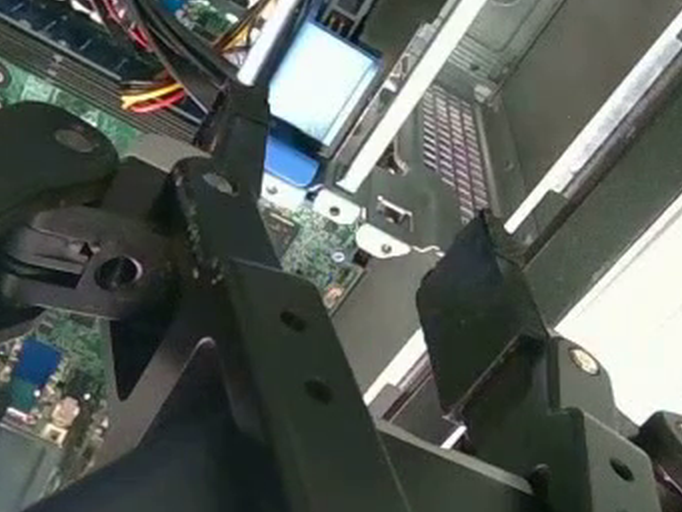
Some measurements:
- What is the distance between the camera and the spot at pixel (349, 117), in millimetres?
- Approximately 207mm
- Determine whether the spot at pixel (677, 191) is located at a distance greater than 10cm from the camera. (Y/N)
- Y
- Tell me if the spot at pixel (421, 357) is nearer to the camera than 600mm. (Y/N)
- Y
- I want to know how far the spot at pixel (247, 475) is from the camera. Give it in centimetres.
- Approximately 7.4cm
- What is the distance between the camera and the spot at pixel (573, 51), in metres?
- Approximately 0.291m
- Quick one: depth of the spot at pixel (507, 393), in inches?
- Approximately 4.6in
